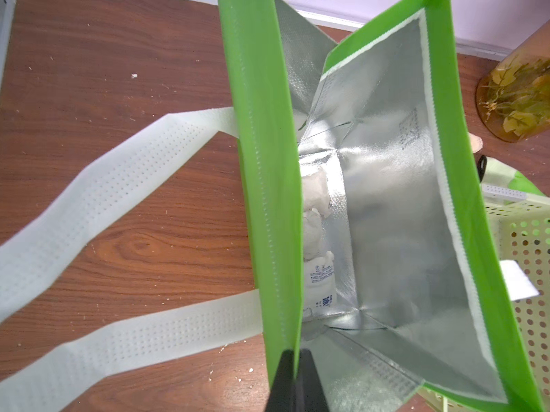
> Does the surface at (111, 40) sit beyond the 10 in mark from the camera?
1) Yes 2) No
1) Yes
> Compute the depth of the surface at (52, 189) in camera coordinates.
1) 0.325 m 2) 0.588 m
1) 0.325 m
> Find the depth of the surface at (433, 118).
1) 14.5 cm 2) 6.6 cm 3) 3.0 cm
1) 14.5 cm
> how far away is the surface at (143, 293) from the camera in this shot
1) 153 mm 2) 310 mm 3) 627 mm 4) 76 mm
2) 310 mm
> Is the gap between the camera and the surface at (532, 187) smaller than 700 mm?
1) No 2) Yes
2) Yes
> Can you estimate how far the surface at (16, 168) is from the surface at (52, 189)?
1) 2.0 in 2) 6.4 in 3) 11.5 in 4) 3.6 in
1) 2.0 in
